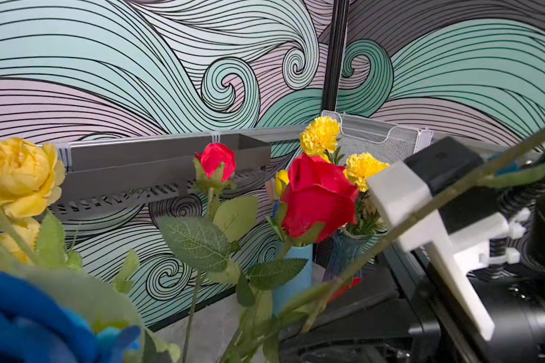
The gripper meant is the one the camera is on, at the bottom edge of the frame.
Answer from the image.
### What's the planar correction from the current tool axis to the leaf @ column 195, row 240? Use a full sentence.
The in-plane displacement from the gripper axis to the leaf @ column 195, row 240 amounts to 5.0 cm left and 4.6 cm down.

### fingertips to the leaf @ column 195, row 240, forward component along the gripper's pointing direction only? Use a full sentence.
Along the gripper's pointing direction, the leaf @ column 195, row 240 lies ahead of the fingertips by 11.9 cm.

